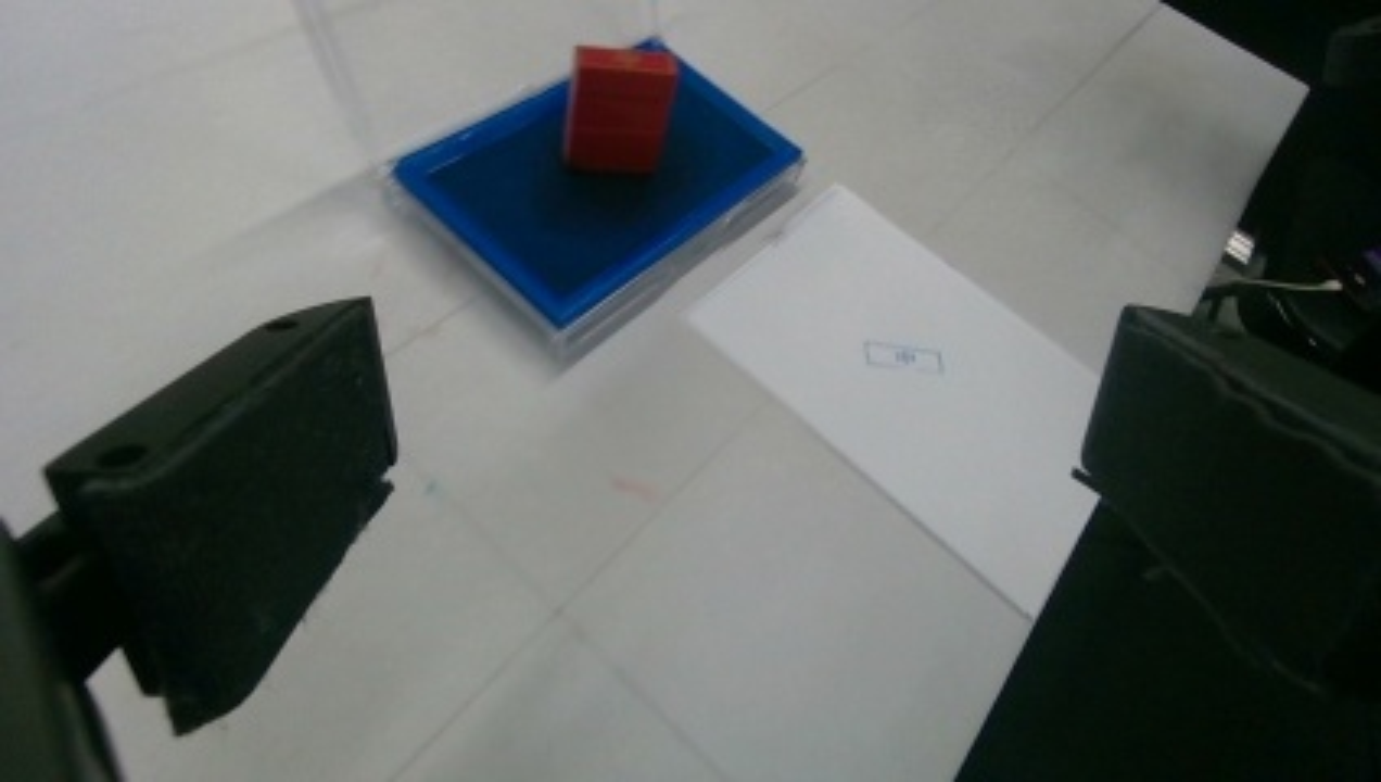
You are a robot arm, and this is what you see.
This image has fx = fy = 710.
Q1. Estimate the block near [620, 105]'s real width, not how big it looks in the image. Answer in meters. Number only.
A1. 0.034

Q2. Quick one: depth of the block near [620, 105] (meters)? Number only.
A2. 0.230

